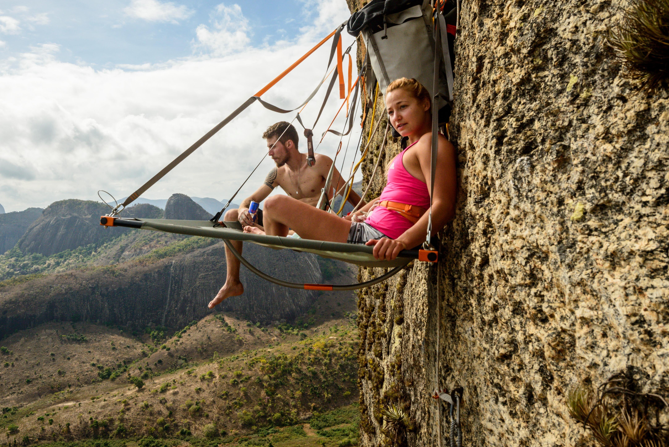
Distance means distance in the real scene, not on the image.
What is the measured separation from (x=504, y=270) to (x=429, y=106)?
1.40 m

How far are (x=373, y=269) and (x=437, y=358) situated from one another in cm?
184

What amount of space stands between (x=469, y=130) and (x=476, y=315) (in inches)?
46.0

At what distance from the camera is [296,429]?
47.2m

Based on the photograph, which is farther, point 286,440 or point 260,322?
point 260,322

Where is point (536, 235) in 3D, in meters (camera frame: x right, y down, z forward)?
(1.01, 0.04, 2.38)

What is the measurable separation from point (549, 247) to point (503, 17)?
4.36 feet

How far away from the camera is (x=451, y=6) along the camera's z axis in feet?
11.4

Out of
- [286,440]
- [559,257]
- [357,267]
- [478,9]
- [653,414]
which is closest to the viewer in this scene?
[653,414]

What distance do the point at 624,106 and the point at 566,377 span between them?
1.24 m

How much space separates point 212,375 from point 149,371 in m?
18.0

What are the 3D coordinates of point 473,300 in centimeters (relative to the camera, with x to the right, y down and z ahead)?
(84, 45, 292)

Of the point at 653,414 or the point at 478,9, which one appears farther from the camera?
the point at 478,9

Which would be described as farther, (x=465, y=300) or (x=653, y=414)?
(x=465, y=300)

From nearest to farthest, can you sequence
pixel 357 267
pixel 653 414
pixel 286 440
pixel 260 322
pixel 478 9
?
pixel 653 414
pixel 478 9
pixel 357 267
pixel 286 440
pixel 260 322

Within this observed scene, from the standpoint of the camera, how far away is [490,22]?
2615 millimetres

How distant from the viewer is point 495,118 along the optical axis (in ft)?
8.44

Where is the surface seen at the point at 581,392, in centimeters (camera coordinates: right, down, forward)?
(104, 71, 213)

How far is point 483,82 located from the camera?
106 inches

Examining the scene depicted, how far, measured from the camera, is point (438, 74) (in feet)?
11.4

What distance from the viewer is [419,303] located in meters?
4.27

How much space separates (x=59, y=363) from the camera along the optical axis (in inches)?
2609

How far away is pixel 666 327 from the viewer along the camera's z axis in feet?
5.92
